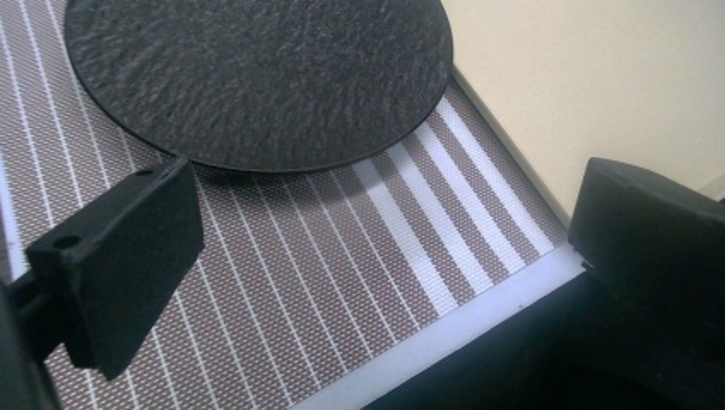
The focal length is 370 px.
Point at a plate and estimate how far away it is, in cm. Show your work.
Pixel: (257, 77)
Edge pixels: (82, 86), (447, 86)
Apparent size = 447 - 82 = 365 px
Physical size ≈ 18.1 cm
Distance = focal length × physical size / apparent size = 370 × 18.1 / 365 = 18.3 cm
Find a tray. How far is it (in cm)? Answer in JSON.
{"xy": [597, 77], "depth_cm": 25.8}
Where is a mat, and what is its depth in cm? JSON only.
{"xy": [341, 281], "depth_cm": 17.4}
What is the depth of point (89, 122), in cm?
18.5
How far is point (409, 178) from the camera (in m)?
0.20
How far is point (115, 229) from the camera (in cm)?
5.9
